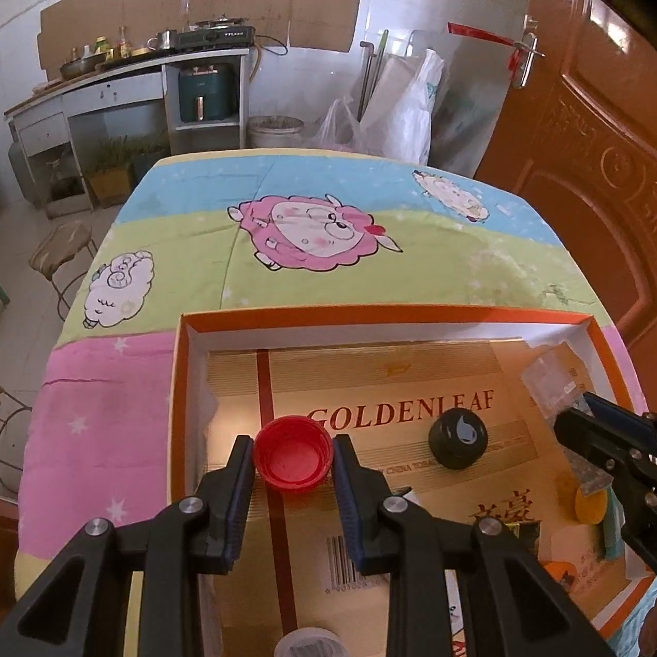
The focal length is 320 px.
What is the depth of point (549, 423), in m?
0.121
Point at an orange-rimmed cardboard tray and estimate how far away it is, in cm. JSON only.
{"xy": [380, 314], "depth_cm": 15.3}
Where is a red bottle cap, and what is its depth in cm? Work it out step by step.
Location: (293, 460)
Edges: (291, 492), (295, 415)
Span in pixels = sqrt((295 - 291)^2 + (492 - 415)^2) = 77 px
Actual span ≈ 2.9 cm
Distance = focal length * actual span / span in pixels = 320 * 2.9 / 77 = 12.1 cm
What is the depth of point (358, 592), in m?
0.106
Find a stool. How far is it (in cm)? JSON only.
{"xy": [61, 249], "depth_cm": 75.0}
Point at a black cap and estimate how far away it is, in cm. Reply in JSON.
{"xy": [458, 438], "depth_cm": 13.1}
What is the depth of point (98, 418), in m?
0.141
